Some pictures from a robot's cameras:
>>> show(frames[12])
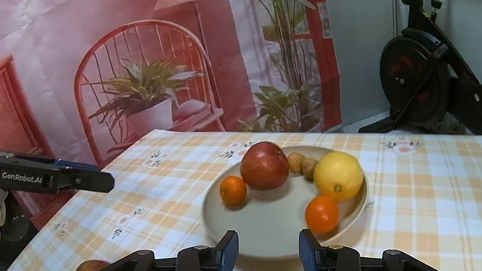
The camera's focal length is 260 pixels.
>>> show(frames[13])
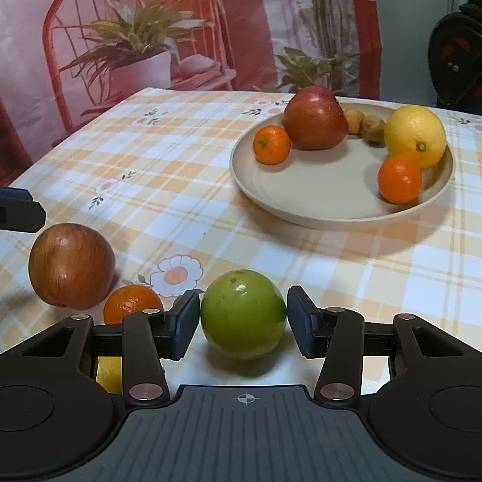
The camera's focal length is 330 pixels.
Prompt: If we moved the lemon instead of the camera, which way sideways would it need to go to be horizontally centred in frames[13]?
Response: left

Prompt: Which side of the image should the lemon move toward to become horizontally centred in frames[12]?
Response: left

